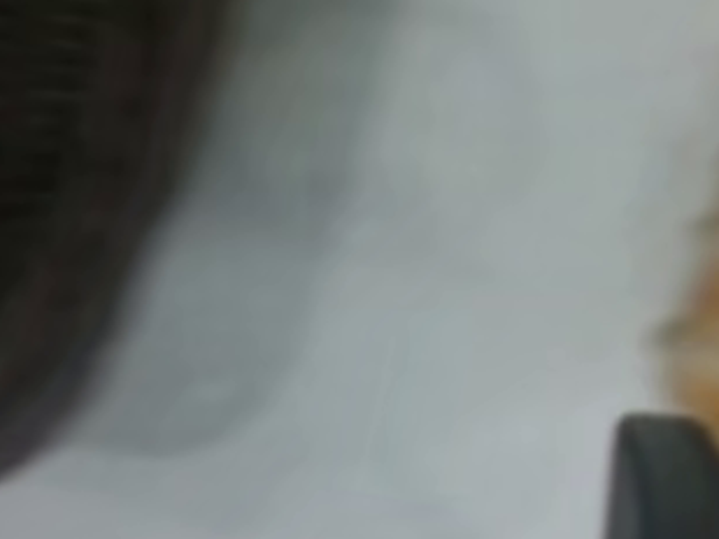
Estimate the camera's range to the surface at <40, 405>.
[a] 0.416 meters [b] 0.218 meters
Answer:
b
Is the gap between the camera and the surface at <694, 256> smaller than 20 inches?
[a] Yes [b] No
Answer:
a
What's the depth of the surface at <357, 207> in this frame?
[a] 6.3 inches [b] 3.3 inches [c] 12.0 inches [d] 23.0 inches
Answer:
c
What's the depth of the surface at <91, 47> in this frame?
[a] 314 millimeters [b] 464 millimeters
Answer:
a
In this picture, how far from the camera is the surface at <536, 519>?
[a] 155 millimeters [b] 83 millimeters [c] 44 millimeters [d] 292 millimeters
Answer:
d
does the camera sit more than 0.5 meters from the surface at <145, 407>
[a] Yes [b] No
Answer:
b
